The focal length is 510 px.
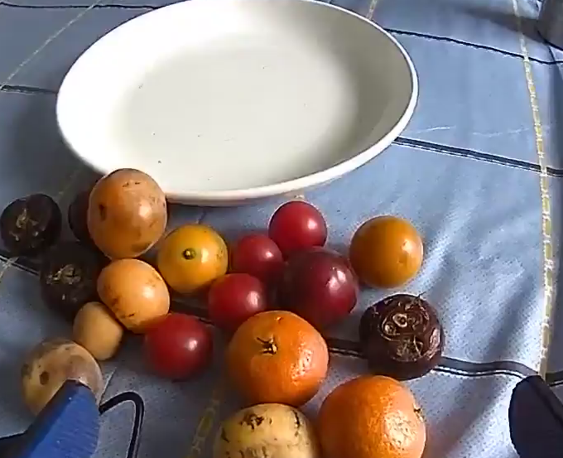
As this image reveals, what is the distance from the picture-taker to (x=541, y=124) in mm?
359

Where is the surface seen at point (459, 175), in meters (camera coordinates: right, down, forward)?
(0.118, -0.036, 0.323)

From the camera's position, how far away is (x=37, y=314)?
0.26m

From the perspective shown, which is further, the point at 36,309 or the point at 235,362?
the point at 36,309

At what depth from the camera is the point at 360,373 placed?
23.7 cm

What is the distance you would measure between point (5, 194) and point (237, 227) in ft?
0.58

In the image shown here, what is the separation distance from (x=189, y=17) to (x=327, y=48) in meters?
0.13

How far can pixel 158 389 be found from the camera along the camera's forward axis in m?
0.23

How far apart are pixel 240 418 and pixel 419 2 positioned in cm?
47.1

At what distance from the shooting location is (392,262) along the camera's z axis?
0.814ft

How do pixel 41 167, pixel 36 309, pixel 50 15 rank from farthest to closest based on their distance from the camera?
pixel 50 15
pixel 41 167
pixel 36 309

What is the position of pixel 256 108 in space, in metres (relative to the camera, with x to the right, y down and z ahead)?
(-0.019, -0.087, 0.363)

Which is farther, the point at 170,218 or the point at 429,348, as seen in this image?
the point at 170,218

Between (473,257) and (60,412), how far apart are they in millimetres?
245

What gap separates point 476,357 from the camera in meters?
0.24

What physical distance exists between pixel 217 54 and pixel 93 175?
6.08 inches

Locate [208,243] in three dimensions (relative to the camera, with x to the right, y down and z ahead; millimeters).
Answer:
(-37, 7, 253)

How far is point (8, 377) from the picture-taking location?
9.35 inches

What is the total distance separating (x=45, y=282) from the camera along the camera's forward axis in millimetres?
256

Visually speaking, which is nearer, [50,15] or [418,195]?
[418,195]

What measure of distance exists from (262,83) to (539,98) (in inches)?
9.12

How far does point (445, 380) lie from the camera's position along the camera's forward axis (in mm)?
233

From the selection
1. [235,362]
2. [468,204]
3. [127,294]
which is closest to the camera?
[235,362]
